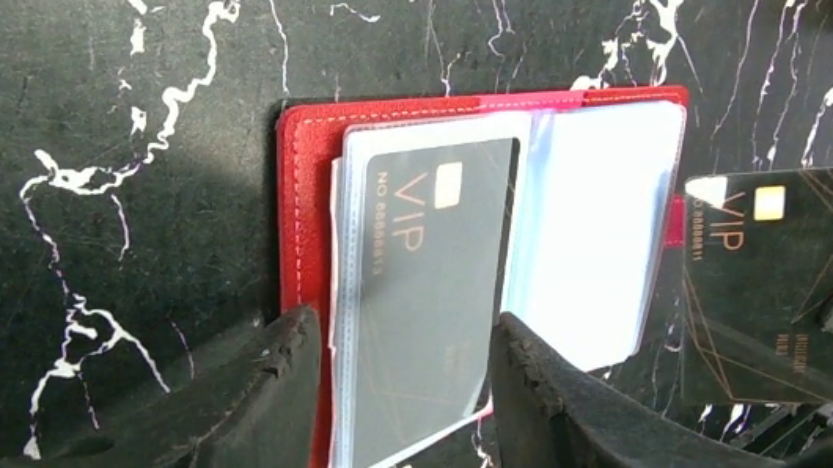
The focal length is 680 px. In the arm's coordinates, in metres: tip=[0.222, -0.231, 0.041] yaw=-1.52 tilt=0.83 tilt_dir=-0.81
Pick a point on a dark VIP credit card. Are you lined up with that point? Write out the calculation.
Dark VIP credit card: at (774, 219)
Going straight down, the gripper lands at: (359, 297)
Gap right in the image ≈ 0.138 m
Gap up in the image ≈ -0.001 m
Image right, in the arm's axes = (cos(yaw), sin(yaw)) = (cos(-1.52), sin(-1.52)) = (0.051, -0.999)
Image up, in the arm's axes = (-sin(yaw), cos(yaw)) = (0.999, 0.051)
Move = gap right · image right + gap up · image up = 0.138 · (0.051, -0.999) + (-0.001) · (0.999, 0.051) = (0.006, -0.138) m
Target = tip + move = (0.222, -0.231) + (0.006, -0.138) = (0.228, -0.369) m
Distance to move = √(0.006² + (-0.138)²) = 0.138 m
Lined up (within 0.02 m)? 0.138 ≥ 0.02, so no
